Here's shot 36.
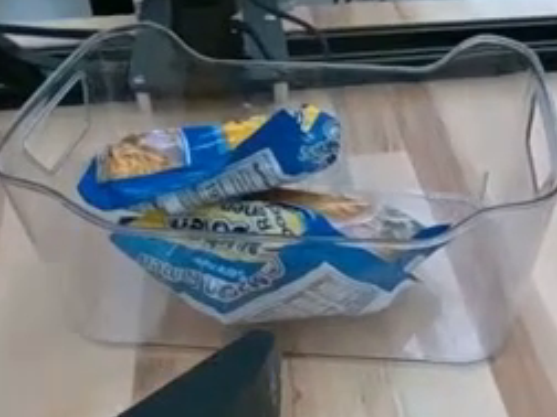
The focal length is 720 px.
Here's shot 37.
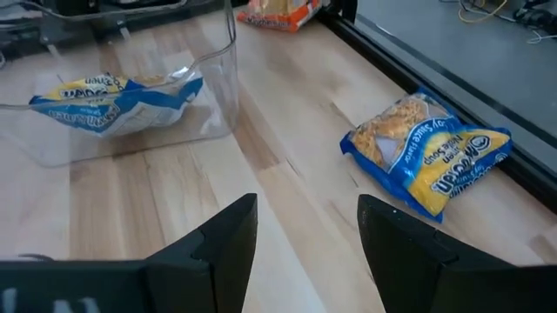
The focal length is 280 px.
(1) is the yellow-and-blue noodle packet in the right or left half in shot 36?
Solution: left
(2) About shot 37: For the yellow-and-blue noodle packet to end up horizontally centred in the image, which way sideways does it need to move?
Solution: left
